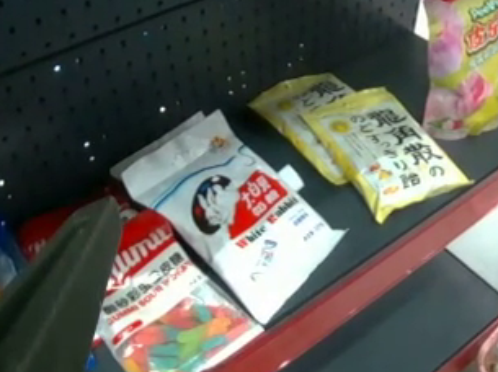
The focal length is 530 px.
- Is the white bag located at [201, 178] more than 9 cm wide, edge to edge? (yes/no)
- yes
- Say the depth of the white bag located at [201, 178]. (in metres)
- 0.556 m
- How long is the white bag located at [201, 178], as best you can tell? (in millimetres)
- 208 mm
